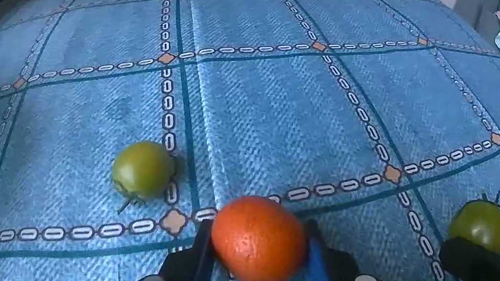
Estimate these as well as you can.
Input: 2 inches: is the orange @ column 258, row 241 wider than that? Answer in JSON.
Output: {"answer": false}
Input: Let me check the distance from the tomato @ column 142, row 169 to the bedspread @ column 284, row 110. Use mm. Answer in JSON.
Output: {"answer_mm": 98}
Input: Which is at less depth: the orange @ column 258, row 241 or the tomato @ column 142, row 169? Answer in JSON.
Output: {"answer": "orange"}
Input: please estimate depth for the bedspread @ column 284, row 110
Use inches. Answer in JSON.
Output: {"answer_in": 7.3}
